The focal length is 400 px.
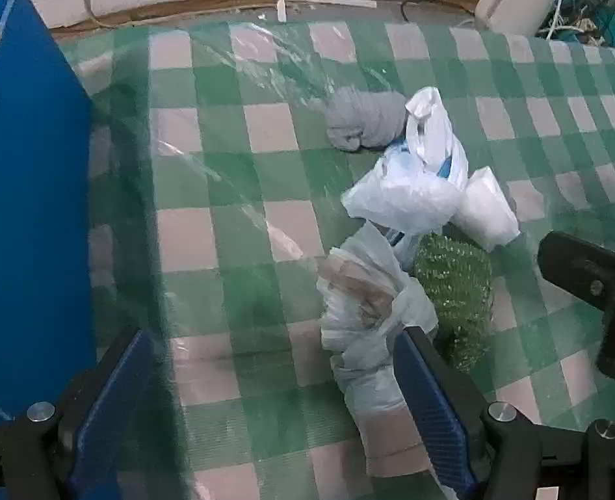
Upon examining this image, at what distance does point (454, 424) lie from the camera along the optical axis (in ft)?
0.247

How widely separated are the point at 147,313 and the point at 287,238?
3.43 inches

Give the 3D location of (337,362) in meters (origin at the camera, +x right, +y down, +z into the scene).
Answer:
(0.015, 0.054, 0.187)

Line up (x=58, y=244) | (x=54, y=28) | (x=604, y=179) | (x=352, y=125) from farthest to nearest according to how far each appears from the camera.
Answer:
(x=54, y=28) > (x=604, y=179) > (x=352, y=125) > (x=58, y=244)

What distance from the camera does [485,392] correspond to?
21.9cm

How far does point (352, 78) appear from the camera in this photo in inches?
10.22

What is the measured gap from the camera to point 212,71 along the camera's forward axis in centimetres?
24.0

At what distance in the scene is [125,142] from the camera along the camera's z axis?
8.61 inches

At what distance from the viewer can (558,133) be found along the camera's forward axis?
0.288 metres

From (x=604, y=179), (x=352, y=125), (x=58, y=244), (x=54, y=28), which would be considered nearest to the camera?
(x=58, y=244)

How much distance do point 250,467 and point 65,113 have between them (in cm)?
21.7

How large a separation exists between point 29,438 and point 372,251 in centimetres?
15.9

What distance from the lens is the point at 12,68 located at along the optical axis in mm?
125

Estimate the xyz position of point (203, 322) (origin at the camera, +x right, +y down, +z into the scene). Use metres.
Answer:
(-0.052, 0.037, 0.196)

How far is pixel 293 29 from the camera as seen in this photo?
0.254 metres

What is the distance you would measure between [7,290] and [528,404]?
286mm

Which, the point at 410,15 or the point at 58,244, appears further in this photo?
the point at 410,15

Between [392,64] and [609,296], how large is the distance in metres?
0.231

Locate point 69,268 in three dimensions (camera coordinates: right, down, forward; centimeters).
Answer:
(-11.8, 1.1, 17.4)

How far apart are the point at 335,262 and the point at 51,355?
134 millimetres

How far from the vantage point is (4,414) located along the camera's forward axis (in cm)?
9.0

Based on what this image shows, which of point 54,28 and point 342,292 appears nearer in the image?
point 342,292
